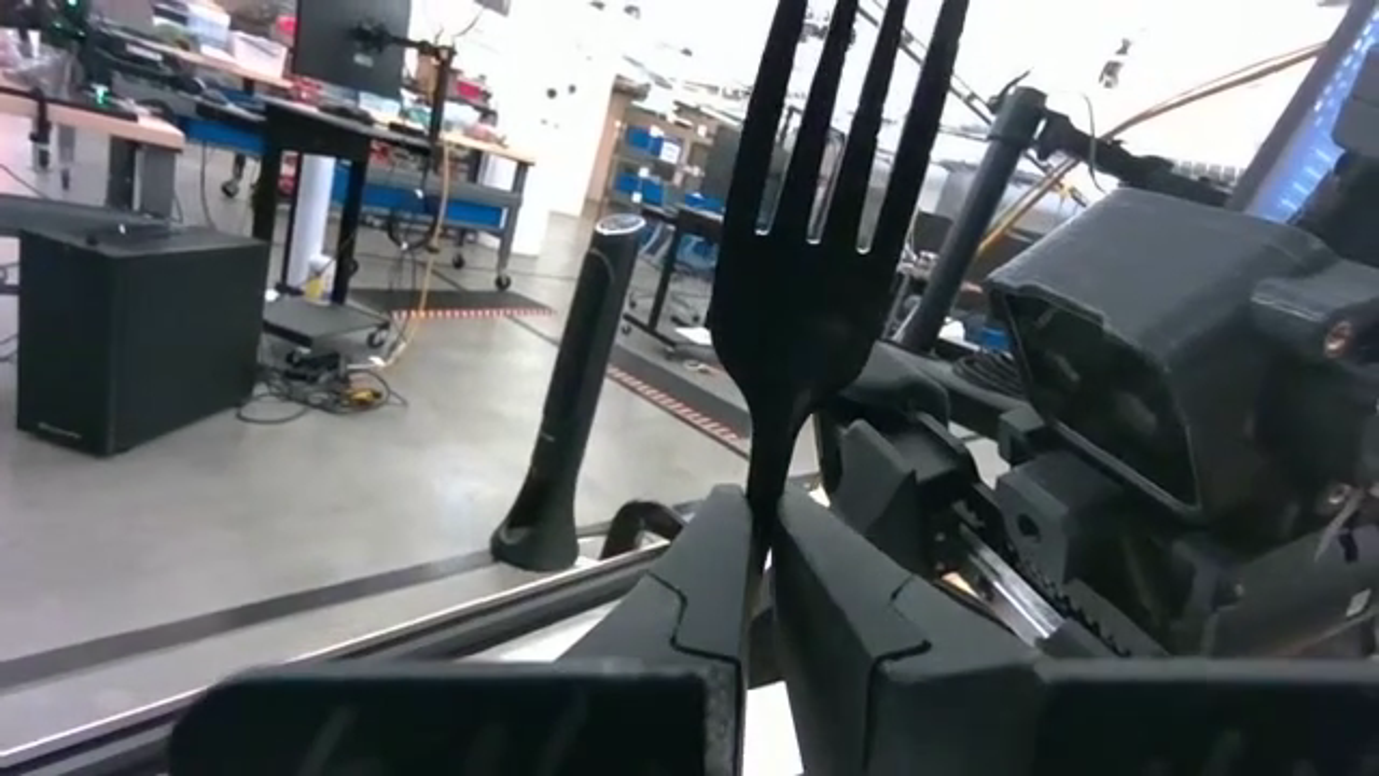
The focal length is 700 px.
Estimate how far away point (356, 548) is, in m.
1.836
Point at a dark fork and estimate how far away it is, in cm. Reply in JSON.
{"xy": [798, 309], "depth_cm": 9.7}
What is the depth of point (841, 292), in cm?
9.7
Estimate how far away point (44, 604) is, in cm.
137.5
